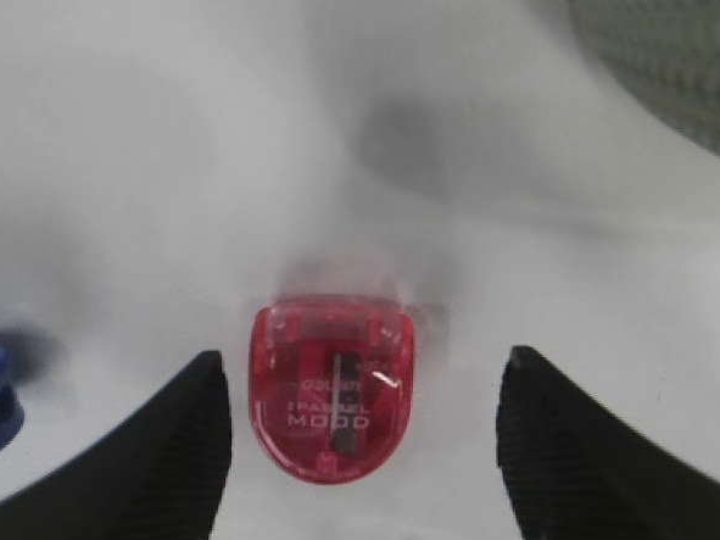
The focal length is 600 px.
Prompt: the camera and the spot at pixel <517, 6> more than 200 mm apart?
Response: no

Prompt: Give me the range from the camera to the spot at pixel <636, 117>. Answer in millimetres.
Response: The spot at pixel <636, 117> sits about 130 mm away.

Prompt: Find the distance between the spot at pixel <1, 177> and the camera. Answer in millimetres.
Response: The camera is 133 mm from the spot at pixel <1, 177>.

Prompt: depth of the spot at pixel <89, 402>
Answer in millimetres.
Response: It's roughly 153 mm from the lens.

Prompt: The spot at pixel <390, 188> is how far from the spot at pixel <89, 402> in millimetres?
Response: Best guess: 92 mm.

Prompt: How far from the camera would you say the spot at pixel <178, 395> is in millimetres?
Response: I'd say 99 mm.

